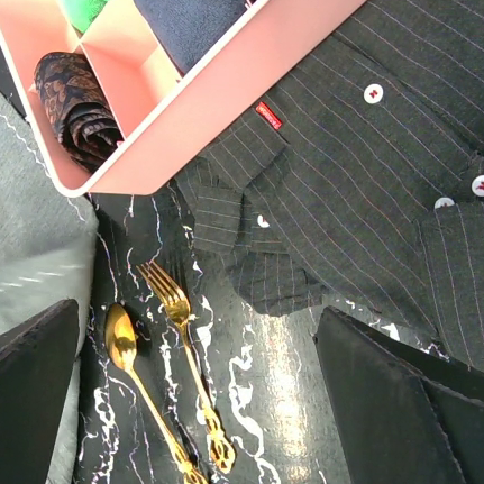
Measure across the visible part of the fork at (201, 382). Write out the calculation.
Real size ≈ 19.7 cm
Opposite edges: (154, 262), (233, 464)
Size in the image = √((233 - 154)² + (464 - 262)²) = 217 px
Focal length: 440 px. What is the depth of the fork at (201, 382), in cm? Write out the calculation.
Distance = focal length × real size / size in the image = 440 × 19.7 / 217 = 39.9 cm
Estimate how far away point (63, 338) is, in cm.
13.4
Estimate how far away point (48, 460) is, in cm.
12.3
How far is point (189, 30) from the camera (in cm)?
26.2
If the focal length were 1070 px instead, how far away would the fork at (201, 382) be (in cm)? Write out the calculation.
Distance = focal length × real size / size in the image = 1070 × 19.7 / 217 = 97.1 cm
